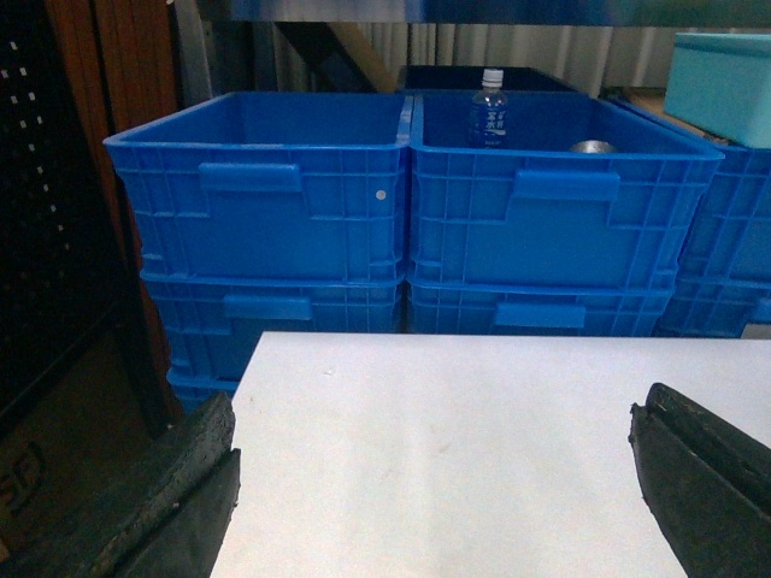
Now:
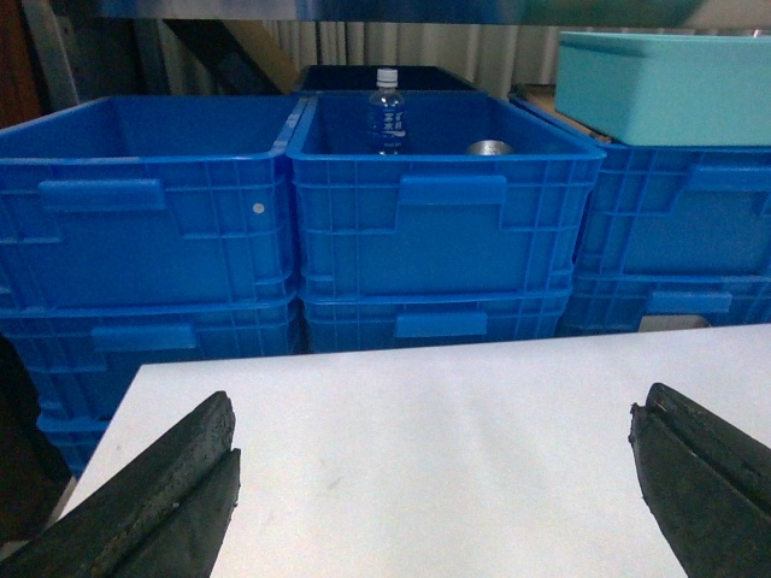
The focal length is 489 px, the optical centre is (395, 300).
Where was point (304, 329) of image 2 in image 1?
[405, 311]
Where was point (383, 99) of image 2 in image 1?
[487, 98]
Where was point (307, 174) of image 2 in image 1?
[428, 164]
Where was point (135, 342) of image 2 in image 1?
[258, 311]
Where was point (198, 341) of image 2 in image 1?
[313, 314]
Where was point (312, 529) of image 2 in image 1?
[426, 486]
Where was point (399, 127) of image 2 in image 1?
[500, 125]
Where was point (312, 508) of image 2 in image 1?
[425, 468]
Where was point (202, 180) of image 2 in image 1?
[336, 166]
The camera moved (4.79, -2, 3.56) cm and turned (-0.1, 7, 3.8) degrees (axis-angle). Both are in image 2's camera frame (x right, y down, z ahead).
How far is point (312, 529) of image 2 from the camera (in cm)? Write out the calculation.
Same point in image 1: (426, 486)
Lens distortion: small
Corrected for the turn = (426, 486) rotated by (0.1, -7, -3.8) degrees = (378, 484)
Parallax in x = 378 - 312 = 66 px
Pixels from centre = 378 - 395 = -17 px
Depth = (focal length * move right - pixels from centre * move ahead) / parallax = (489 * 4.79 - (-17) * 3.56) / 66 = (2342.31 - (-60.52)) / 66 = 2402.83 / 66 = 36.4 cm
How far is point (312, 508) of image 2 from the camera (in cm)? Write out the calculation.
Same point in image 1: (425, 468)
Lens distortion: small
Corrected for the turn = (425, 468) rotated by (0.1, -7, -3.8) degrees = (376, 466)
Parallax in x = 376 - 312 = 64 px
Pixels from centre = 376 - 395 = -19 px
Depth = (focal length * move right - pixels from centre * move ahead) / parallax = (489 * 4.79 - (-19) * 3.56) / 64 = (2342.31 - (-67.64)) / 64 = 2409.95 / 64 = 37.7 cm
